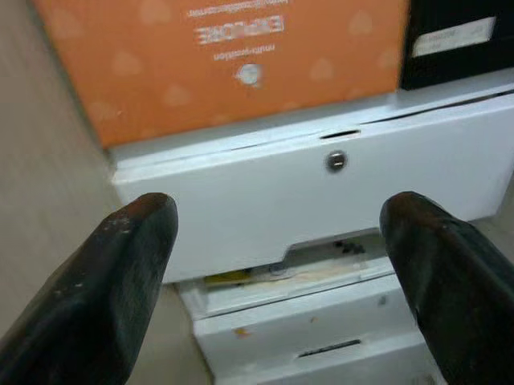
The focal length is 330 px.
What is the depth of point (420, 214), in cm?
8.2
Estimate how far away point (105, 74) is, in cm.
24.7
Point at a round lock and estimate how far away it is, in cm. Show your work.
Position in the image: (336, 163)
Edges: (326, 161), (346, 161)
Span in the image = 346 - 326 = 20 px
Physical span: about 2.0 cm
Distance from the camera = focal length * physical span / span in the image = 330 * 2.0 / 20 = 33.0 cm
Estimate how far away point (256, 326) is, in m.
0.478
